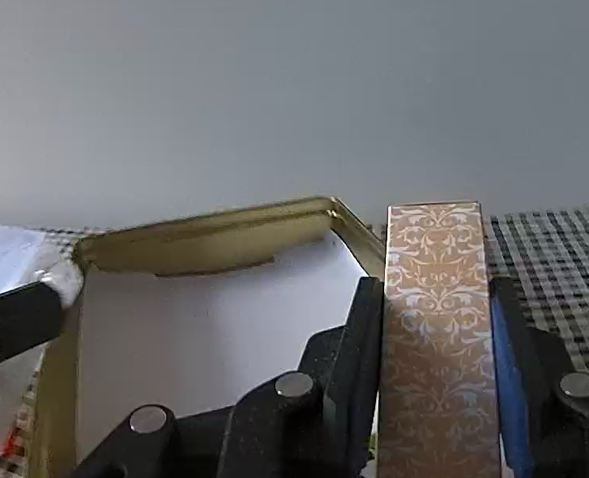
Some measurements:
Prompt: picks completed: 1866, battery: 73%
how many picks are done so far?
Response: 1866 picks

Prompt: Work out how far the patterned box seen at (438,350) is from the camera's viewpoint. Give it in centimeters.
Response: 9.8

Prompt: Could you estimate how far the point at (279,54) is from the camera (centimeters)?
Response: 37.6

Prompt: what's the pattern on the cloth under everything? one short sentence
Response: It has a dark and light checked pattern.

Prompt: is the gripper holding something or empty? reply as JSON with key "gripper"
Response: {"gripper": "holding something"}

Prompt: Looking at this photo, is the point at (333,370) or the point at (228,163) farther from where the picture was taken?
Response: point at (228,163)

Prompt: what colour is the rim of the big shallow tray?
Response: gold, a bit olive

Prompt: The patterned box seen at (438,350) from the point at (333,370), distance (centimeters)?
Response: 2.5

